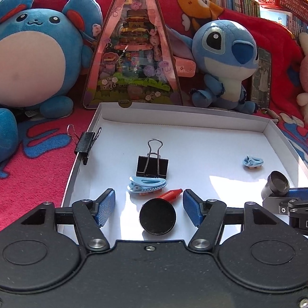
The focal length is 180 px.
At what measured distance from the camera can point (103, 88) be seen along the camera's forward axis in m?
0.280

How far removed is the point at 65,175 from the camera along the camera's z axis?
18.2 cm

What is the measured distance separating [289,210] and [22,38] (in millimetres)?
399

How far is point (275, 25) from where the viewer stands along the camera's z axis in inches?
11.18

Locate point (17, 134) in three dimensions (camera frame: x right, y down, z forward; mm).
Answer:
(-189, -25, 191)

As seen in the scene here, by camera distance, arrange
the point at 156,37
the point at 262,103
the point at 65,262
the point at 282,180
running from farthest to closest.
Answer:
1. the point at 262,103
2. the point at 156,37
3. the point at 282,180
4. the point at 65,262

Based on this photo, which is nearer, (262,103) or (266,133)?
(266,133)

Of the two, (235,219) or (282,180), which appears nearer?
(235,219)

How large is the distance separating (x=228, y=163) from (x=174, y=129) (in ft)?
0.306

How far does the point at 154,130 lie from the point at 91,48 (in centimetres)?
17.8

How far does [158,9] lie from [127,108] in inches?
6.23

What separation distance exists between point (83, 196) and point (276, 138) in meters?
0.305

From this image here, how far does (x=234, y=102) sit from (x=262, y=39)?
8.83 inches

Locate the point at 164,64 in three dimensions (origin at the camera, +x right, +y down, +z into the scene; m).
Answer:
(0.018, -0.144, 0.260)

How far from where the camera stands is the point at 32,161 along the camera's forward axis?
0.611 ft

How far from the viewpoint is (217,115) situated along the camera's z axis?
265 millimetres

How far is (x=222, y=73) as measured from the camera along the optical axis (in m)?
0.279

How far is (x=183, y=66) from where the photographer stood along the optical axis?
0.291m

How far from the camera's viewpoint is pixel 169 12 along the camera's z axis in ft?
0.922

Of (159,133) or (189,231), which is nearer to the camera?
(189,231)

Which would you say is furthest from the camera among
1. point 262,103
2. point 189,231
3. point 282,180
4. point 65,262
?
point 262,103

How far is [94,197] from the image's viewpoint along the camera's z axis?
0.165 meters

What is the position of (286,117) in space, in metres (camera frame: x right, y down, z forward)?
(0.355, -0.094, 0.367)
